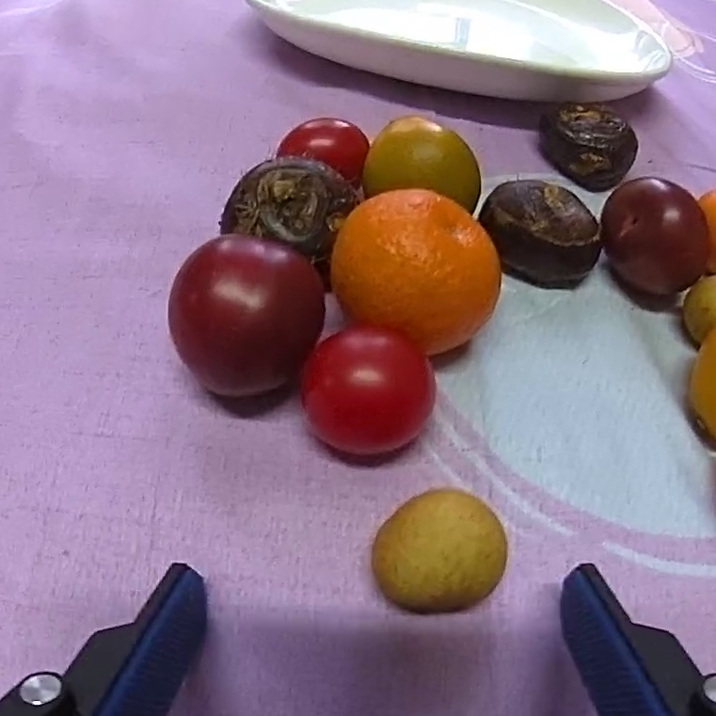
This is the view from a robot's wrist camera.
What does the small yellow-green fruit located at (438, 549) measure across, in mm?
about 28 mm
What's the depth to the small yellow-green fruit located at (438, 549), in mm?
about 111 mm
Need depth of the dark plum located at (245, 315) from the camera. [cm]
about 12.3 cm
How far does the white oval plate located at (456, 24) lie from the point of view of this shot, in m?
about 0.298 m
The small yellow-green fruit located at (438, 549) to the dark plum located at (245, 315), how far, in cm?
about 6.5 cm
